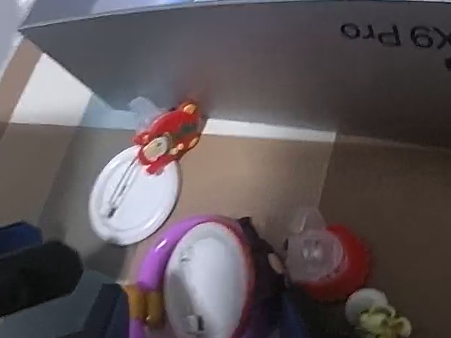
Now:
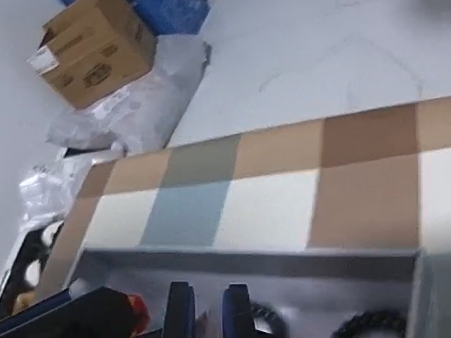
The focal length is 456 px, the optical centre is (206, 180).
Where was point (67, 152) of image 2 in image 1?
out of view
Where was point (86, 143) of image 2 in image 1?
out of view
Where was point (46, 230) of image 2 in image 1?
hidden
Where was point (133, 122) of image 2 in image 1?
out of view
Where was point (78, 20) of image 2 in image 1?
out of view
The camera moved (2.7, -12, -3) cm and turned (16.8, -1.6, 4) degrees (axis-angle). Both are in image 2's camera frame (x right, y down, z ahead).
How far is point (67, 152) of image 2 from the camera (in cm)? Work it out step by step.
Match in image 1: out of view, so can't triangulate
Depth: about 123.0 cm
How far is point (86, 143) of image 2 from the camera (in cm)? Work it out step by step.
Match in image 1: out of view, so can't triangulate
Depth: about 118.7 cm
